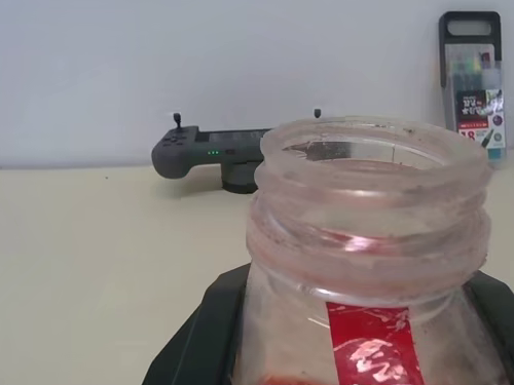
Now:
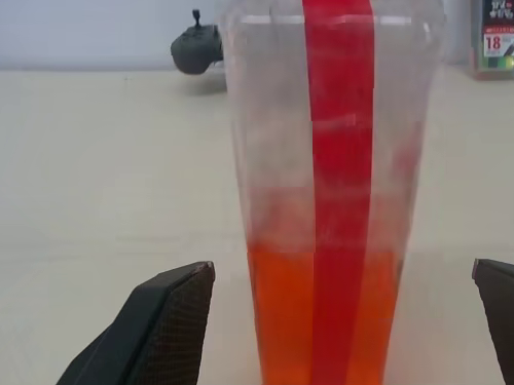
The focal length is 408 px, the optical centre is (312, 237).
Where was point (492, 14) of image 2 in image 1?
[465, 111]
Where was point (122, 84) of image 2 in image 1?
[101, 185]
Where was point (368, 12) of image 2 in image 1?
moved
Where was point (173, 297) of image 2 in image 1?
on the gripper
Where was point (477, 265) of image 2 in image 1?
on the gripper
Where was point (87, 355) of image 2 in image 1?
on the gripper
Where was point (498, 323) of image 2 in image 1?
on the gripper
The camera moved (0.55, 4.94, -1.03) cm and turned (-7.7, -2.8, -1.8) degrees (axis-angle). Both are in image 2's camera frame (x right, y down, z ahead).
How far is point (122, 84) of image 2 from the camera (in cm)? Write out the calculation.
Same point in image 1: (101, 185)
Lens distortion: small
Without the rotation = (101, 185) rotated by (7.7, 2.8, 1.8) degrees = (123, 124)
Shift in y = 124 - 84 = 40 px
Pixels from centre = 124 - 237 = -113 px
Depth = (focal length * move down - pixels from centre * move ahead) / shift = (408 * 4.94 - (-113) * (-1.03)) / 40 = (2015.52 - 116.39) / 40 = 1899.13 / 40 = 47.5 cm
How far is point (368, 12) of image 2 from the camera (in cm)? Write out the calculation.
Same point in image 1: it moved, so can't triangulate
Depth ~ 8.2 cm
